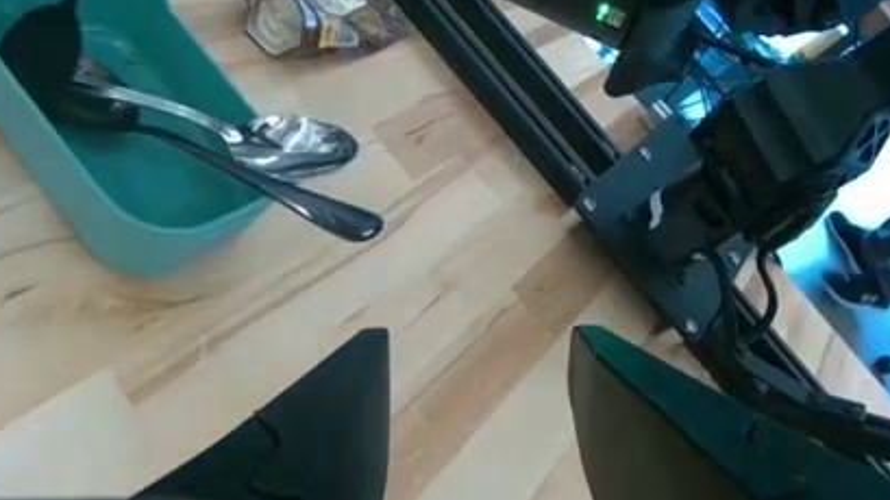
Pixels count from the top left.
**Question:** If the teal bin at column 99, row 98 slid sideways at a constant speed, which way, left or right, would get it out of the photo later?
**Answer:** right

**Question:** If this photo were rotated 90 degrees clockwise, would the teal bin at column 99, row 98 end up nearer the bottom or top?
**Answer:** top

